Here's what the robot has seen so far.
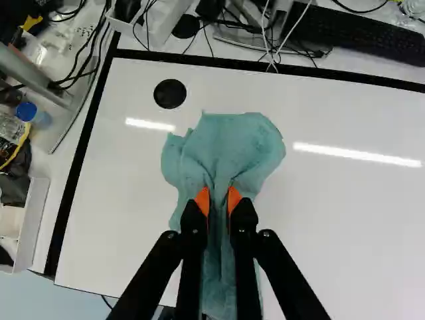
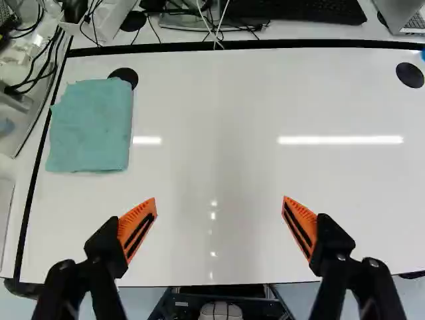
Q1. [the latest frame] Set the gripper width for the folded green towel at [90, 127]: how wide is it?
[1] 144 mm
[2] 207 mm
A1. 2

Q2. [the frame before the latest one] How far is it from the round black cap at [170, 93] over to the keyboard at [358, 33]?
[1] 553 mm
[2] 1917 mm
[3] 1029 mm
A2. 1

